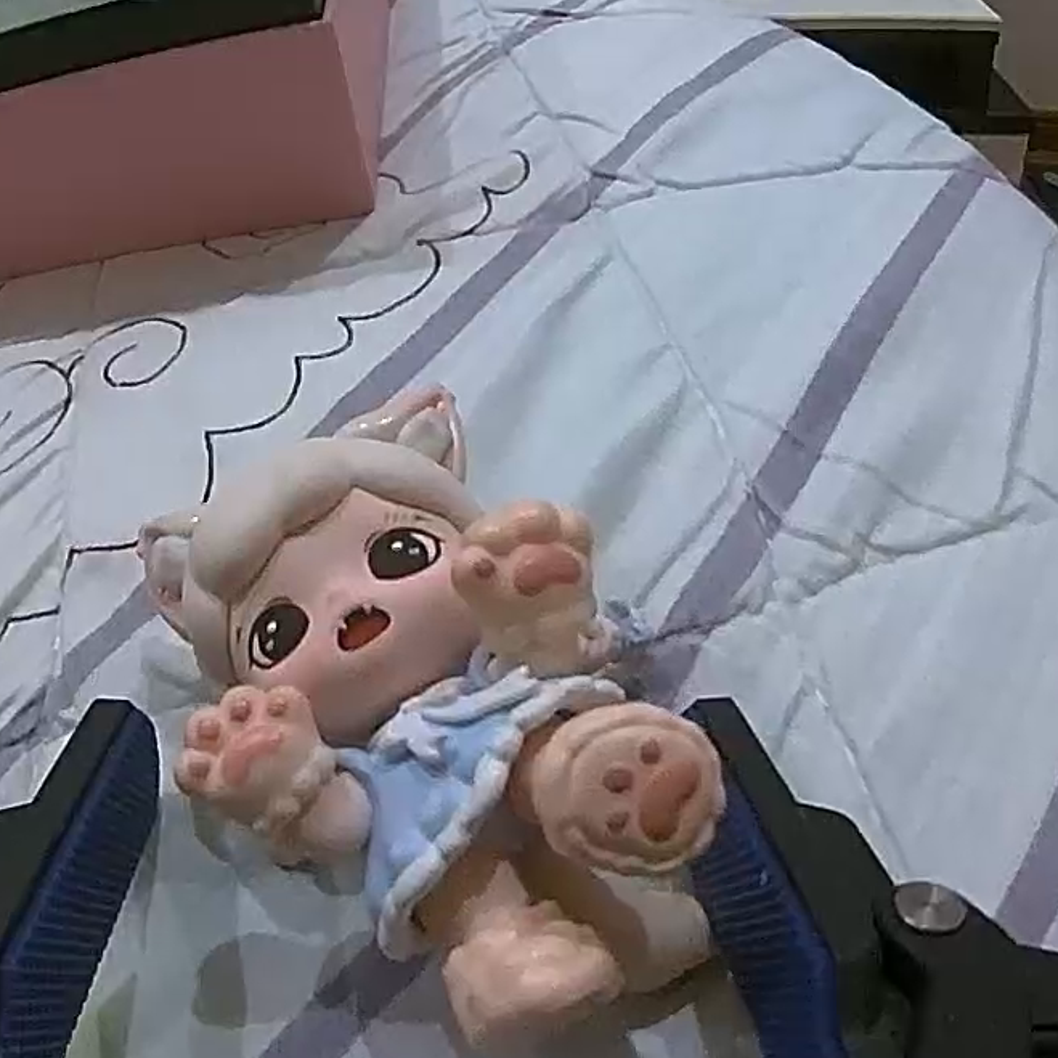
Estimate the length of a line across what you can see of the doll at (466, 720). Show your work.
Actual size ≈ 4.1 cm
Opposite edges: (260, 835), (614, 639)
Apparent size = sqrt((614 - 260)^2 + (835 - 639)^2) = 405 px
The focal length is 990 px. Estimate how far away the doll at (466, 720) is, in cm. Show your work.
Depth = focal length * actual size / apparent size = 990 * 4.1 / 405 = 10.0 cm
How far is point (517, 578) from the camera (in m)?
0.10
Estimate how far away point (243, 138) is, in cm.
19.2
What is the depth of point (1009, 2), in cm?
118.7
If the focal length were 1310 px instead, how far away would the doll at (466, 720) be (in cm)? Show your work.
Depth = focal length * actual size / apparent size = 1310 * 4.1 / 405 = 13.3 cm
